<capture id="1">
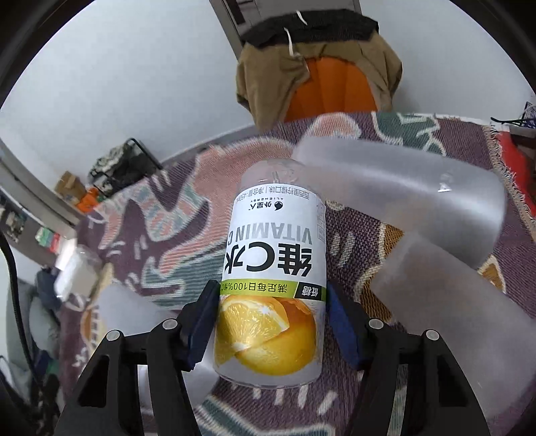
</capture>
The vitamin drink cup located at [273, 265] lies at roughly 96 mm from the camera.
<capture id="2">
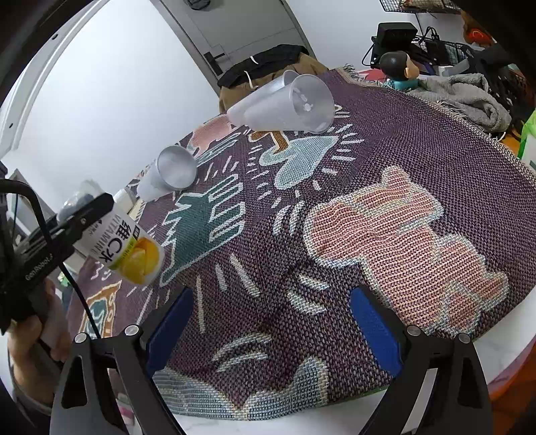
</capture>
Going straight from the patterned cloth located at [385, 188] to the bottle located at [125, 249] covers 247 mm.
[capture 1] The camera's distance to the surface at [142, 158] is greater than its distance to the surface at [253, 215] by 1337 mm.
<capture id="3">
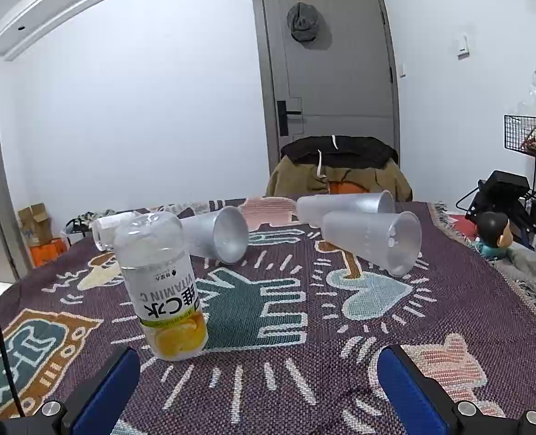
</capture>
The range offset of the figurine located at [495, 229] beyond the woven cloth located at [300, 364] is 121 mm.
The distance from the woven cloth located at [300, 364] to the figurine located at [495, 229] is 366 mm.
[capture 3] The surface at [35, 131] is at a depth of 1830 mm.
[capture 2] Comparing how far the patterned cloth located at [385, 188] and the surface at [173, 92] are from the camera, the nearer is the patterned cloth located at [385, 188].
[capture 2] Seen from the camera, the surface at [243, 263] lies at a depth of 175 mm.
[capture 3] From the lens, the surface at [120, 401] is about 73 mm away.
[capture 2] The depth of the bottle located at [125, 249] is 168 mm.
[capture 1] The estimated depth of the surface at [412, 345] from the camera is 60 mm.
